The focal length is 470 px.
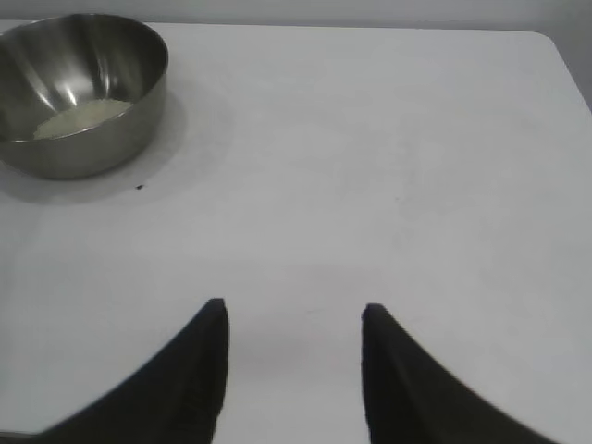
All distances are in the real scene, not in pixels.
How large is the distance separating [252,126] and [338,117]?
0.291 feet

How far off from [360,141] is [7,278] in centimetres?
32.7

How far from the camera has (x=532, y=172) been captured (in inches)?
17.20

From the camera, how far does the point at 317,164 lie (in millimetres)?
448

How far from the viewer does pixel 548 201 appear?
415 millimetres

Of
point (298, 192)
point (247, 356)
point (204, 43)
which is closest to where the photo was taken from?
point (247, 356)

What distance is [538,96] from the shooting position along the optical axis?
1.674 ft

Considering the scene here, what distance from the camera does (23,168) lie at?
41.2 centimetres

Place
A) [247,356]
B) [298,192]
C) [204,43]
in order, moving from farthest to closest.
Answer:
[204,43] → [298,192] → [247,356]

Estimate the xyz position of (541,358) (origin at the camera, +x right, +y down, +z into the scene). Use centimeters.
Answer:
(16.7, 10.1, 33.1)

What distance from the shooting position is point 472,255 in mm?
381

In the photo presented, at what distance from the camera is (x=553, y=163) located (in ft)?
1.458

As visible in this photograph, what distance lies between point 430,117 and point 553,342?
0.815ft

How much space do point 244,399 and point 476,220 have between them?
0.775 ft

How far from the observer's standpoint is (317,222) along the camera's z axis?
1.322ft

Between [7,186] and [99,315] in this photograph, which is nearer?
[99,315]

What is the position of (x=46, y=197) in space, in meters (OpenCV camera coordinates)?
(-0.226, -0.013, 0.428)

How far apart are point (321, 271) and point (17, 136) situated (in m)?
0.325

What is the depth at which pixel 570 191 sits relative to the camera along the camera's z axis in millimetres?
422

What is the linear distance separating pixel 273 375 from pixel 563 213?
0.278 metres

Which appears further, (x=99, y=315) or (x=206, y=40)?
(x=206, y=40)

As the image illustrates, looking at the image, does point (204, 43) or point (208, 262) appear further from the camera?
point (204, 43)

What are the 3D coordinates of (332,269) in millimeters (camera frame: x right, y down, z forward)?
(26, 46, 374)
